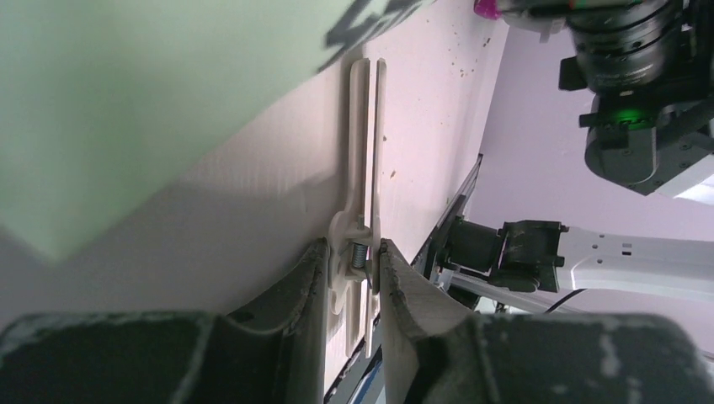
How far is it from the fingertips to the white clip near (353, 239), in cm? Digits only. 0.4
